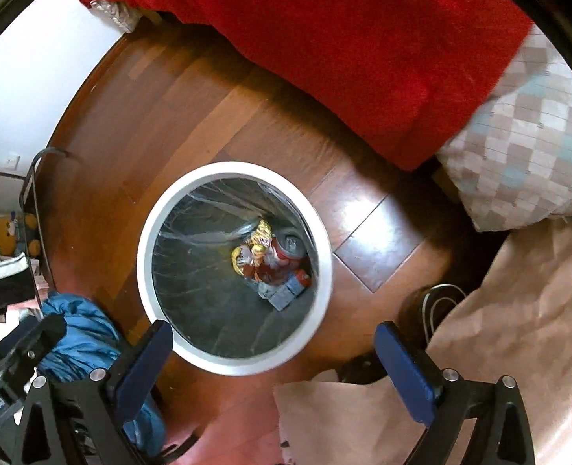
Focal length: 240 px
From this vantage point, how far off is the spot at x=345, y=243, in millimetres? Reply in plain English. The spot at x=345, y=243 has a depth from the camera of 492 mm.
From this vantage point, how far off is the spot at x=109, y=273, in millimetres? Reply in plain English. The spot at x=109, y=273 has a depth from the camera of 624 mm.
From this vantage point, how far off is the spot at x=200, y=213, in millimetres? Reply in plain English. The spot at x=200, y=213 has a depth from the camera of 338 mm.
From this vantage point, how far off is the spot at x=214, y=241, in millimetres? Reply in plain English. The spot at x=214, y=241 has a depth from the camera of 419 mm.
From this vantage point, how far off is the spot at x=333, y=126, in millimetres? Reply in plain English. The spot at x=333, y=126 has a depth from the camera of 510 mm.
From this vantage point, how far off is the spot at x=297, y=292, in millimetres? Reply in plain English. The spot at x=297, y=292 has a depth from the camera of 431 mm.
